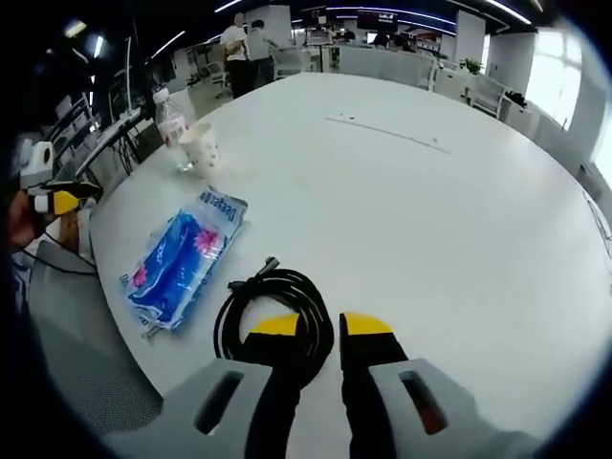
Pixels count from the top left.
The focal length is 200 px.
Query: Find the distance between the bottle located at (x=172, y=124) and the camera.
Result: Estimated at 0.263 metres.
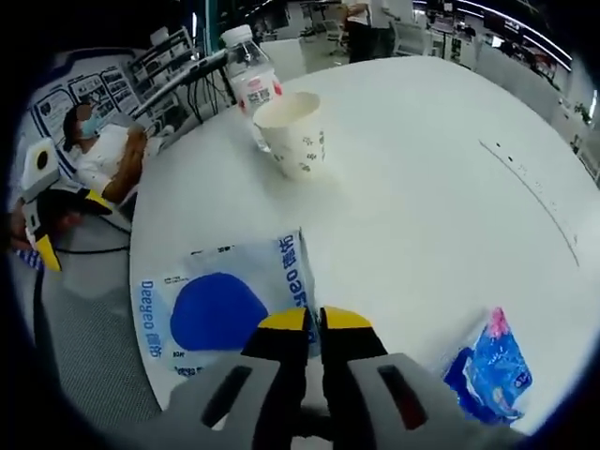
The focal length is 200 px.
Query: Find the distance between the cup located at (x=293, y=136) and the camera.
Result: Estimated at 0.162 metres.
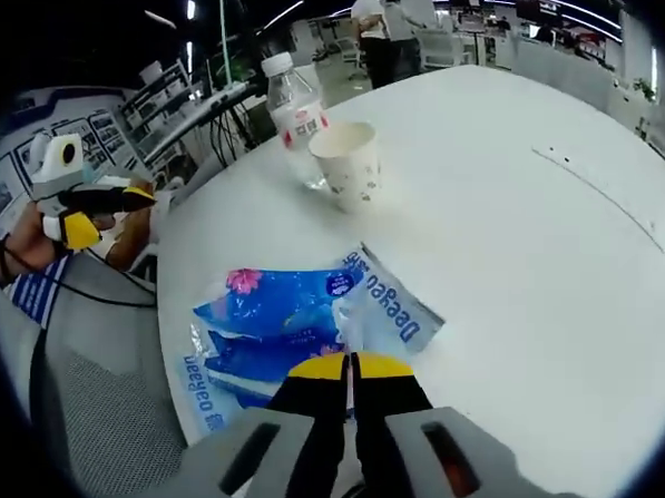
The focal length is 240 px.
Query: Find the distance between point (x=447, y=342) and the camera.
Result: Estimated at 0.146 metres.
